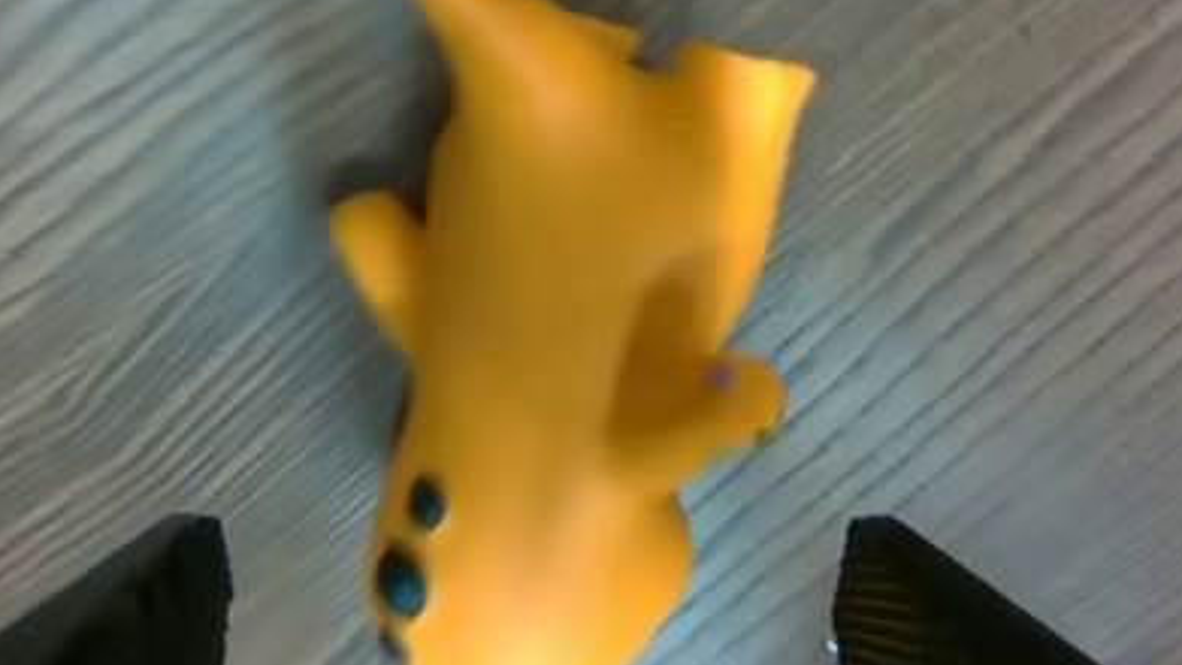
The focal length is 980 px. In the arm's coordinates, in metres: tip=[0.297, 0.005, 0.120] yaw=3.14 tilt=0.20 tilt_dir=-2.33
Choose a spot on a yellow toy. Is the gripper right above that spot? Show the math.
Yellow toy: at (569, 400)
Spot straight below the gripper: (451, 288)
Error right in the image ≈ 0.018 m
Error up in the image ≈ -0.015 m
Image right, in the arm's axes = (cos(yaw), sin(yaw)) = (cos(3.14), sin(3.14)) = (-1.000, 0.002)
Image up, in the arm's axes = (-sin(yaw), cos(yaw)) = (-0.002, -1.000)
Move = error right × image right + error up × image up = 0.018 × (-1.000, 0.002) + (-0.015) × (-0.002, -1.000) = (-0.018, 0.015) m
Goal = tip + move = (0.297, 0.005) + (-0.018, 0.015) = (0.279, 0.020) m
Distance to move = √((-0.018)² + 0.015²) = 0.023 m
Lined up (within 0.02 m)? 0.023 ≥ 0.02, so no
